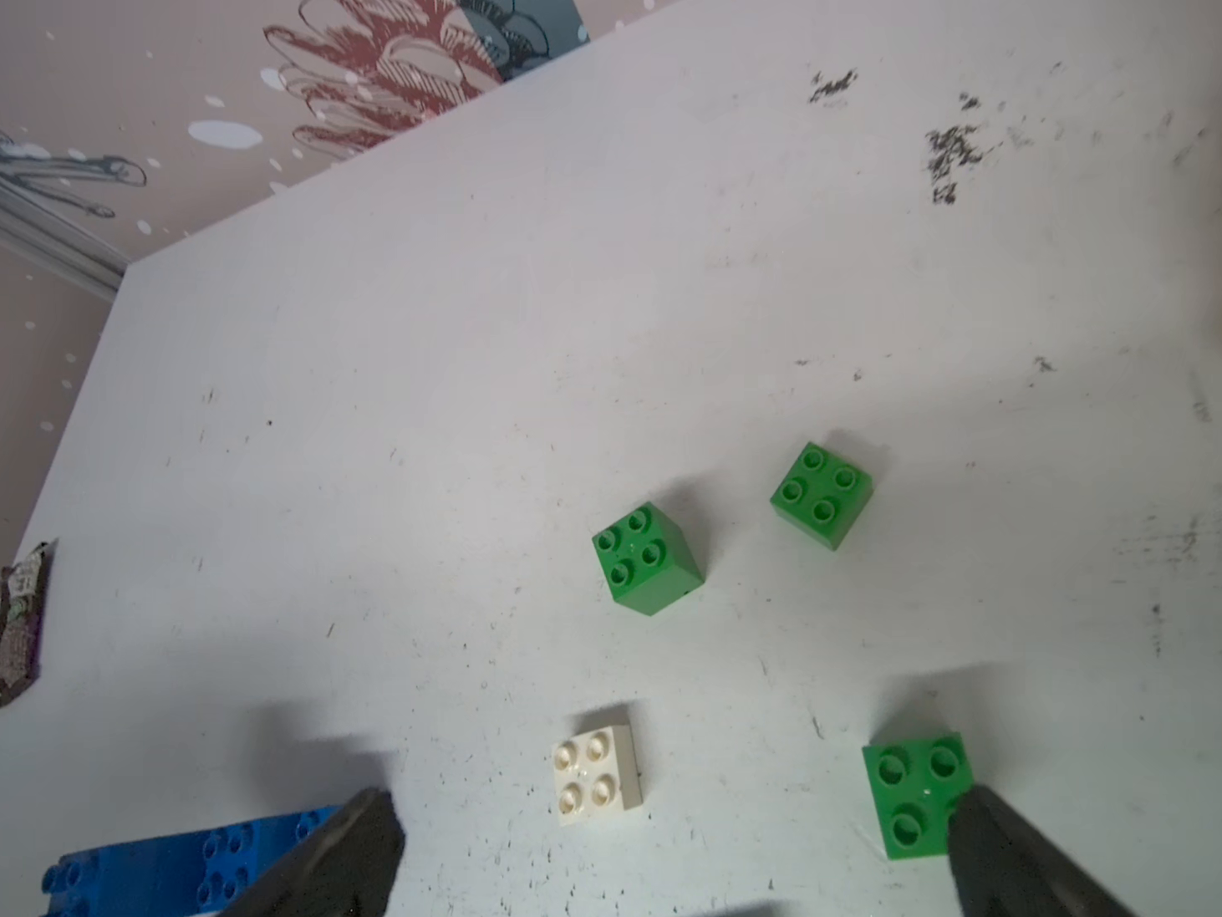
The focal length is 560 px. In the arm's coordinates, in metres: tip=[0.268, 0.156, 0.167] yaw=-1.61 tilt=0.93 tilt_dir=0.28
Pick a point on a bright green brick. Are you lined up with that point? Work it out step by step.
Bright green brick: at (920, 775)
Spot straight below the gripper: (828, 779)
Offset right in the image ≈ 0.036 m
Offset up in the image ≈ 0.003 m
Image right, in the arm's axes = (cos(yaw), sin(yaw)) = (cos(-1.61), sin(-1.61)) = (-0.039, -0.999)
Image up, in the arm's axes = (-sin(yaw), cos(yaw)) = (0.999, -0.039)
Move = offset right × image right + offset up × image up = 0.036 × (-0.039, -0.999) + 0.003 × (0.999, -0.039) = (0.002, -0.036) m
Target = tip + move = (0.268, 0.156) + (0.002, -0.036) = (0.270, 0.120) m
Distance to move = √(0.002² + (-0.036)²) = 0.036 m
Lined up (within 0.02 m)? 0.036 ≥ 0.02, so no
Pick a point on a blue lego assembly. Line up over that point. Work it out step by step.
Blue lego assembly: at (118, 889)
Spot straight below the gripper: (828, 779)
Offset right in the image ≈ -0.269 m
Offset up in the image ≈ -0.040 m
Image right, in the arm's axes = (cos(yaw), sin(yaw)) = (cos(-1.61), sin(-1.61)) = (-0.039, -0.999)
Image up, in the arm's axes = (-sin(yaw), cos(yaw)) = (0.999, -0.039)
Move = offset right × image right + offset up × image up = -0.269 × (-0.039, -0.999) + (-0.040) × (0.999, -0.039) = (-0.029, 0.270) m
Target = tip + move = (0.268, 0.156) + (-0.029, 0.270) = (0.239, 0.426) m
Distance to move = √((-0.029)² + 0.270²) = 0.272 m
Already lined up (within 0.02 m)? 0.272 ≥ 0.02, so no
